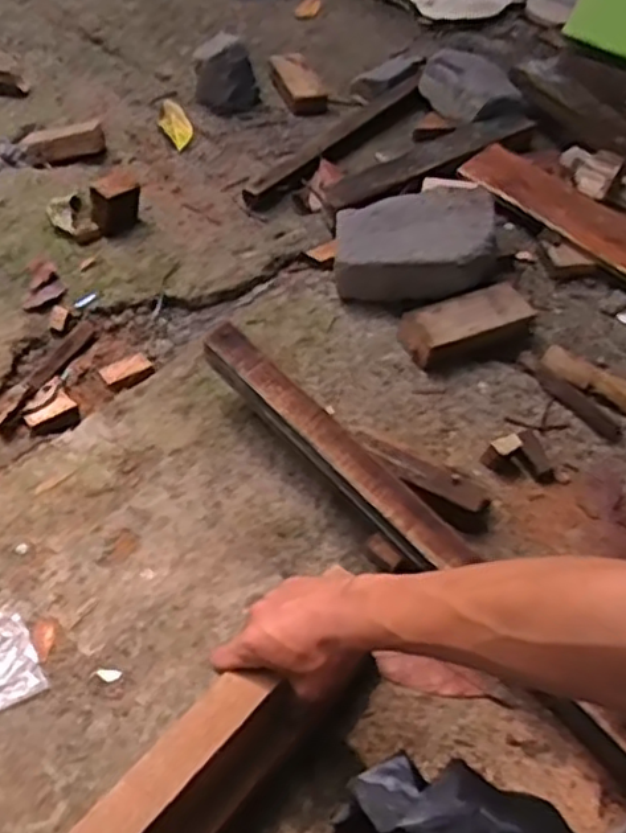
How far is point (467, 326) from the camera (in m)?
0.978
